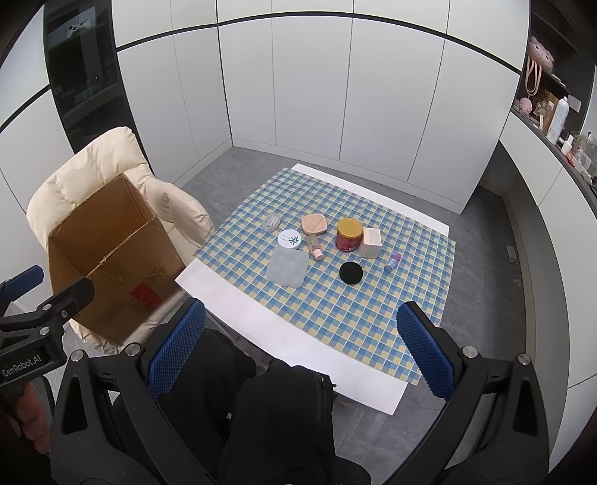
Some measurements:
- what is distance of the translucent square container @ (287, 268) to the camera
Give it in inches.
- Around 18.7 in.
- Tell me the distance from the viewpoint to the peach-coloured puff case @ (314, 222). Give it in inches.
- Around 22.4 in.
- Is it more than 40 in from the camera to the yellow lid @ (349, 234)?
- No.
